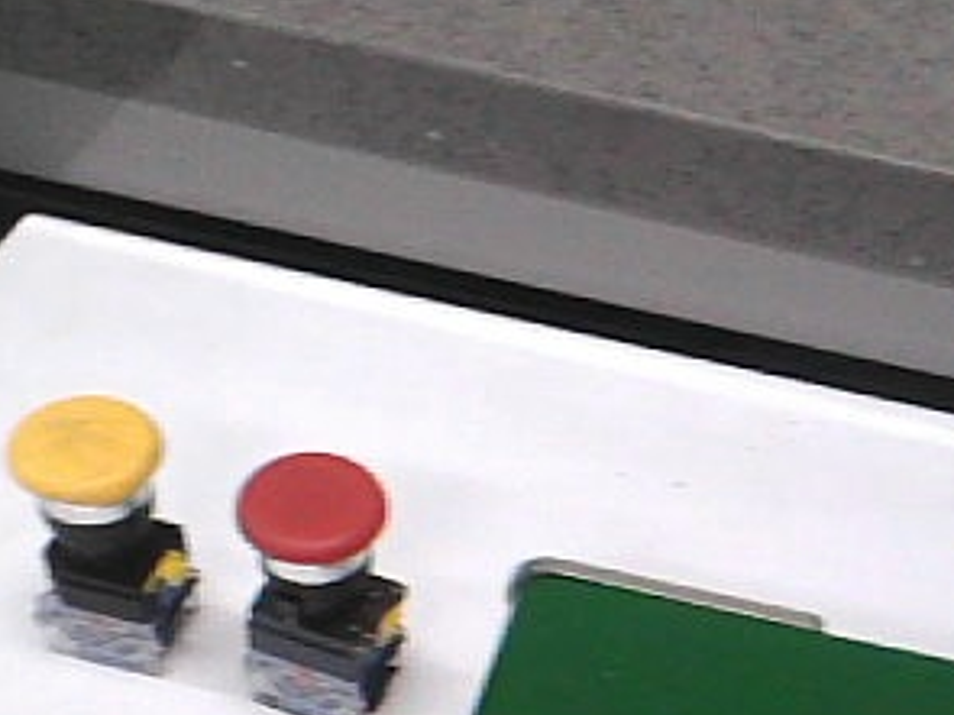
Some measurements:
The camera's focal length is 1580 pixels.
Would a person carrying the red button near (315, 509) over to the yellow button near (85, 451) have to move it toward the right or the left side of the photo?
Left
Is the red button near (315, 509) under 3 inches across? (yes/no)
Yes
